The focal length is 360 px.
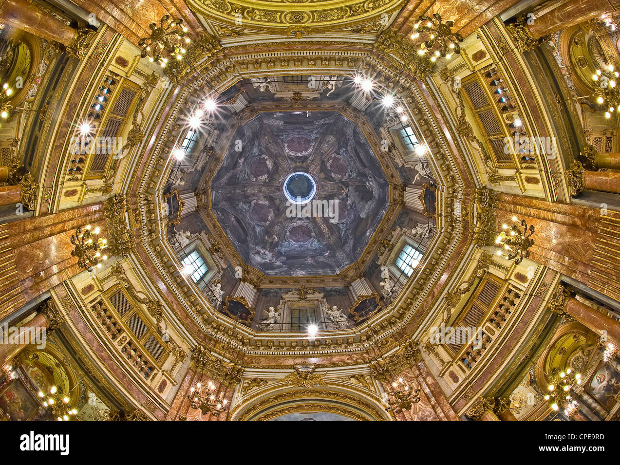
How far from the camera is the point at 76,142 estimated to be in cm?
1259

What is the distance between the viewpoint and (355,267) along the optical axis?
78.6 feet

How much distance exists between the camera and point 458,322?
1629 cm

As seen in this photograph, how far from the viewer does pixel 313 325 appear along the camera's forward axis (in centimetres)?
2080

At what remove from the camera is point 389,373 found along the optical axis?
54.9 feet

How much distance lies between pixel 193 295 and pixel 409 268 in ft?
38.8

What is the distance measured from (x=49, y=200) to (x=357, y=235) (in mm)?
18188

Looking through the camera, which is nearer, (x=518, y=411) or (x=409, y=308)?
(x=518, y=411)

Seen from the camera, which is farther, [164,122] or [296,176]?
[296,176]

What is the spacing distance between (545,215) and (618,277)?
122 inches

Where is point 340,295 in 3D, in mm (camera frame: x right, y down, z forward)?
(2001, 4096, 23425)

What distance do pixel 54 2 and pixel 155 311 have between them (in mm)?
11736

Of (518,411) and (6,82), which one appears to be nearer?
(6,82)

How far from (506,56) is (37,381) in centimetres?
1888

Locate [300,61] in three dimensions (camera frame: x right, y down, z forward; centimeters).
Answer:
(-41, -753, 1579)

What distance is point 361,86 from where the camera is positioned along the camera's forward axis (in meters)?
18.8

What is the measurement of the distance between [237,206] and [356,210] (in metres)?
8.82

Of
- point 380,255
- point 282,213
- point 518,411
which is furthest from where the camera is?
point 282,213

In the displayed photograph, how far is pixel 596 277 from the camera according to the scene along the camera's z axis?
10721 mm

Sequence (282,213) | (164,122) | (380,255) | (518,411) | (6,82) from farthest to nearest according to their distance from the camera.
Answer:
(282,213) > (380,255) > (164,122) > (518,411) > (6,82)

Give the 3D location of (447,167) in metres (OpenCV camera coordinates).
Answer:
(6.36, -3.01, 16.56)

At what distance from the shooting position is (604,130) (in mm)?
11201

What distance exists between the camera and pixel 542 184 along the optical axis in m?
12.6
